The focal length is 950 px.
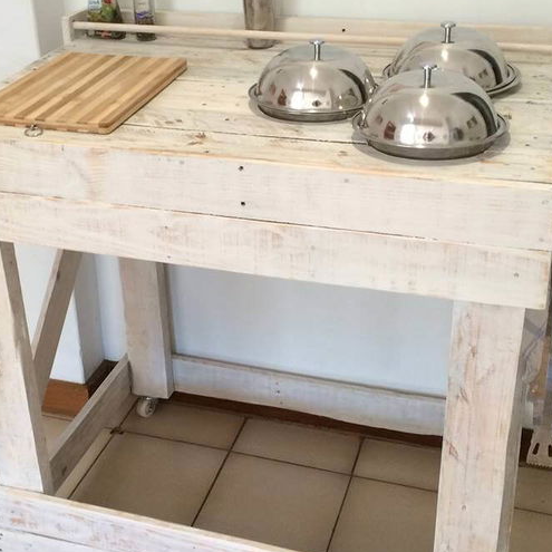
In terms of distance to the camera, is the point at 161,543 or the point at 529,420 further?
the point at 529,420

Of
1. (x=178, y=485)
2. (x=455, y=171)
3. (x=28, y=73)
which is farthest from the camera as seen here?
(x=178, y=485)

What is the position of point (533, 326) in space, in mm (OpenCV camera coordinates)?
(446, 87, 1665)

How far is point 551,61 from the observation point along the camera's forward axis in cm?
159

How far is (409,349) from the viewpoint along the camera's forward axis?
202cm

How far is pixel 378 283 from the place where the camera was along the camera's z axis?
127cm

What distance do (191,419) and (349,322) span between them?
1.51ft

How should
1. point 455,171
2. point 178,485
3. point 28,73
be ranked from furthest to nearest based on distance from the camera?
point 178,485 → point 28,73 → point 455,171

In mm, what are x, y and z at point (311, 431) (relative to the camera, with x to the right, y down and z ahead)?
(81, 352, 2179)

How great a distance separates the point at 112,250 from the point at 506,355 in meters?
0.57

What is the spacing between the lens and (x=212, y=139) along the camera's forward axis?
1.32 m

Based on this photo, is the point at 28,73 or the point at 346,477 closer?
the point at 28,73

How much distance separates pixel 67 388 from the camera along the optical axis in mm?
2220

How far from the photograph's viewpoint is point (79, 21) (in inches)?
70.2

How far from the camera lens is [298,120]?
138 centimetres

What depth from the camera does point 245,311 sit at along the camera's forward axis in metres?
2.11

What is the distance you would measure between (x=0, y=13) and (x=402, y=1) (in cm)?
77

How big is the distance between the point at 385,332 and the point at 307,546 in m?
0.47

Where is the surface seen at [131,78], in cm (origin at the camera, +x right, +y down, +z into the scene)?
(-23, -32, 152)

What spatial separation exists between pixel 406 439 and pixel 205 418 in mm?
463

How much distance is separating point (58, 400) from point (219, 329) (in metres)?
0.43

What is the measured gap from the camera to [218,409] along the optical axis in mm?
2249

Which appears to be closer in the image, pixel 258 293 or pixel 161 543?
pixel 161 543
